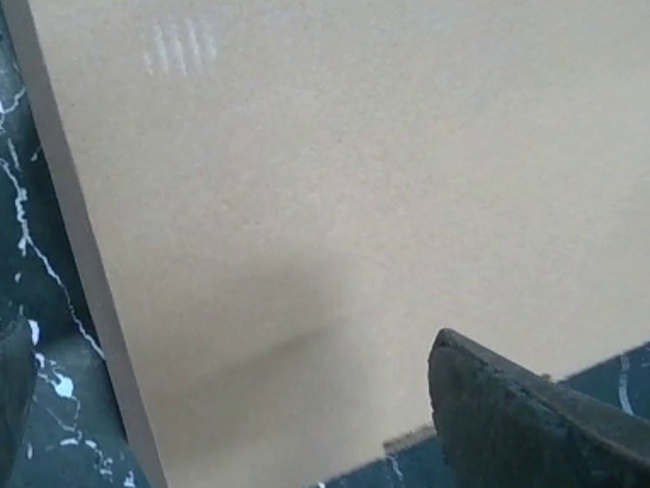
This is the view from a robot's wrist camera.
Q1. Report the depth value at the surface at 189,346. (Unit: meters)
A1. about 0.159 m

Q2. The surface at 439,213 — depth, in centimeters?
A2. about 18.6 cm

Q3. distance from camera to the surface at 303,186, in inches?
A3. about 6.5 in

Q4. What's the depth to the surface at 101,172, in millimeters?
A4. about 143 mm

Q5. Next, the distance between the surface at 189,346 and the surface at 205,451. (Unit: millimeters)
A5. about 29 mm

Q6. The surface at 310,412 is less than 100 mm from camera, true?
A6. no

